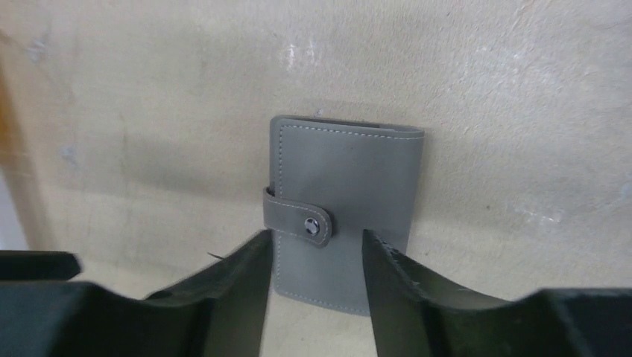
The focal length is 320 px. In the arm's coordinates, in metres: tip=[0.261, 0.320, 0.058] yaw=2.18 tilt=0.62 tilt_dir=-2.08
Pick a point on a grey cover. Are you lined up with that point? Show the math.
Grey cover: at (343, 163)
Where the gripper would land if lowered vertically: (329, 224)
Gap right in the image ≈ 0.007 m
Gap up in the image ≈ 0.032 m
Image right, in the arm's axes = (cos(yaw), sin(yaw)) = (cos(2.18), sin(2.18)) = (-0.572, 0.820)
Image up, in the arm's axes = (-sin(yaw), cos(yaw)) = (-0.820, -0.572)
Move = gap right × image right + gap up × image up = 0.007 × (-0.572, 0.820) + 0.032 × (-0.820, -0.572) = (-0.030, -0.013) m
Target = tip + move = (0.261, 0.320) + (-0.030, -0.013) = (0.231, 0.307) m
Distance to move = √((-0.030)² + (-0.013)²) = 0.033 m
Lined up (within 0.02 m)? 0.033 ≥ 0.02, so no
